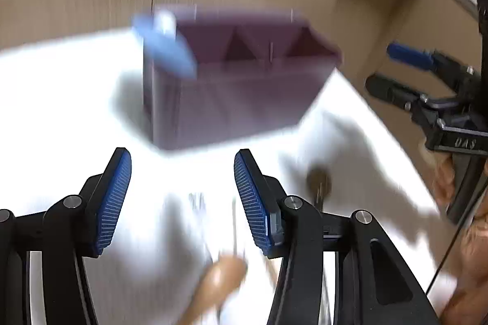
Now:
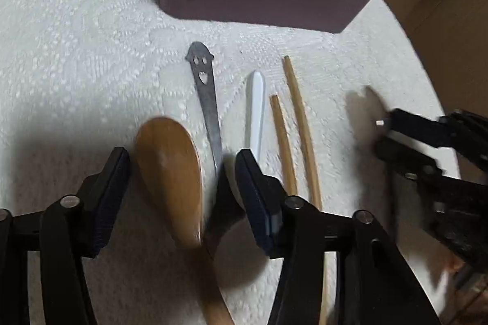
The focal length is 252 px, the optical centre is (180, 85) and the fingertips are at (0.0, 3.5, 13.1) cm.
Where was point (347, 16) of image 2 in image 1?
[301, 112]
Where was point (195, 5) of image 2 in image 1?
[180, 138]
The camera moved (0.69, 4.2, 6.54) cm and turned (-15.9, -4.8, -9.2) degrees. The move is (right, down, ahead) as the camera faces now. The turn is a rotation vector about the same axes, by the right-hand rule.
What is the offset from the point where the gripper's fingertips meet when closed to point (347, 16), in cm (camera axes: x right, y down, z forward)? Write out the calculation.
Match in image 1: (301, 112)
Lens distortion: too large to triangulate
Depth by eye ≈ 18.0 cm
Right of the camera ≈ 14.7 cm
Down from the camera ≈ -6.1 cm
Offset = (right, down, depth) - fingertips = (14.7, -6.1, 18.0) - (0.0, 3.5, 13.1) = (14.7, -9.6, 4.9) cm
If I closed now, would that point be between the fingertips? no
